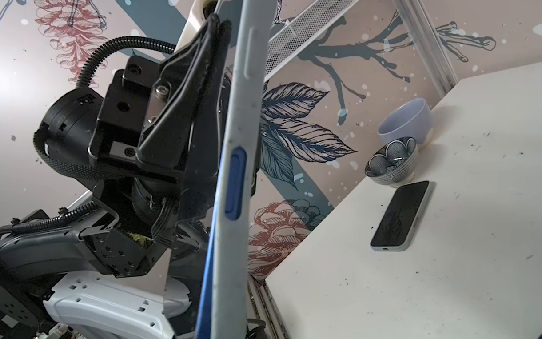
Q1. Which sits closer to the camera, point (171, 136) or point (492, 337), in this frame?
A1. Point (171, 136)

Q2. Nearer to camera: point (409, 267), or point (531, 228)?
A2. Point (531, 228)

Q3. Tell me the distance from the camera to point (91, 210).
A3. 34.0 cm

Q4. Next, the distance between point (171, 136) and point (492, 337).
A4. 33.9 cm

Q5. Please estimate how far point (91, 210) lies from point (68, 167).
A5. 8.4 cm

